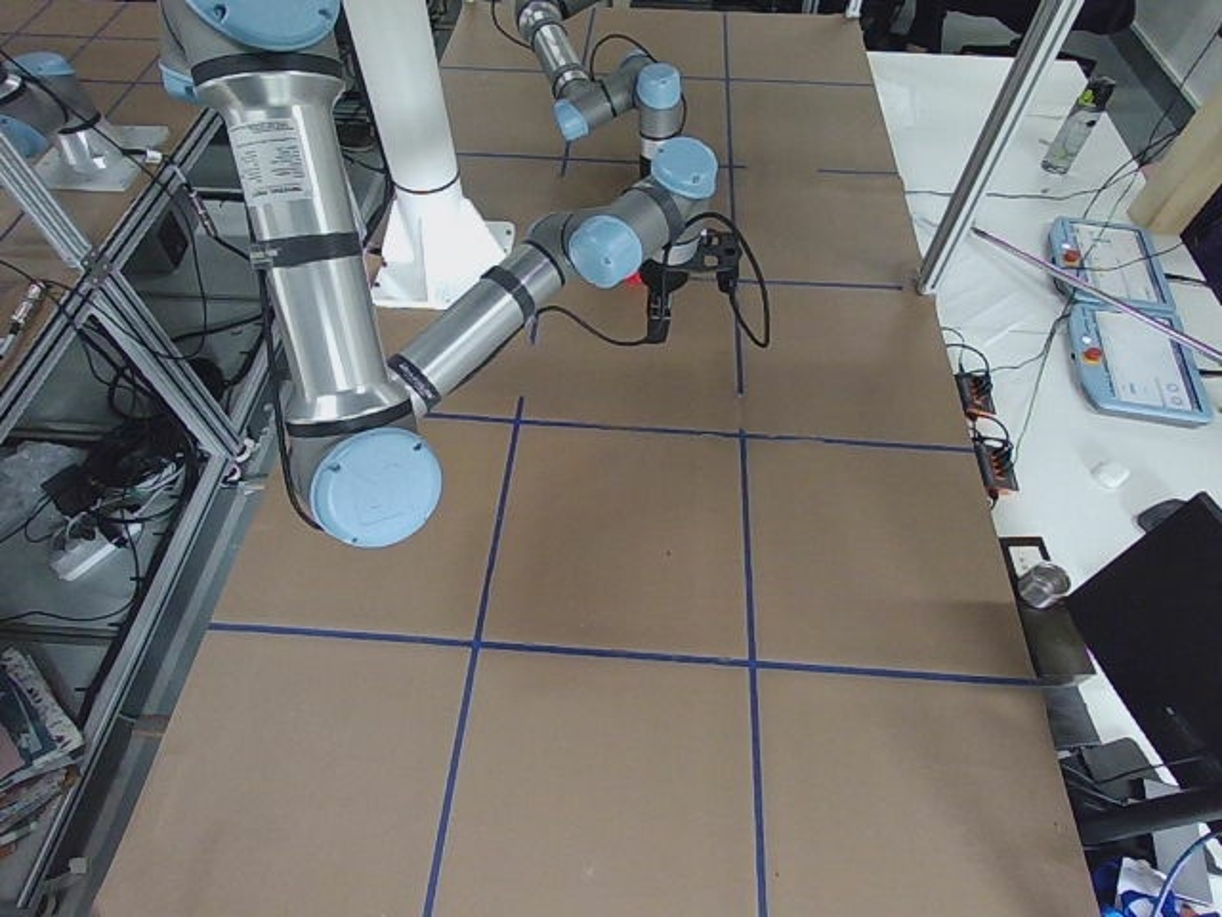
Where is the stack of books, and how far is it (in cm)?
(41, 749), 153.1 cm
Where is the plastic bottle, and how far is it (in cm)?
(1066, 149), 181.2 cm
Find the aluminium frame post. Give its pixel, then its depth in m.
(1014, 115), 1.115 m
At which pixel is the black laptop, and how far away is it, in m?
(1152, 623), 0.859 m
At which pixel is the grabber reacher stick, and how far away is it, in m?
(1144, 318), 1.509 m
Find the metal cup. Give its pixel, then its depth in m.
(1041, 587), 1.086 m
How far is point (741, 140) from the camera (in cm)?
177.5
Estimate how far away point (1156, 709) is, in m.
0.887
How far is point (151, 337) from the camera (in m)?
1.743
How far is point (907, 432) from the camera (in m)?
1.245
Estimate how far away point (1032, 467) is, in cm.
132.9
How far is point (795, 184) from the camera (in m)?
1.659
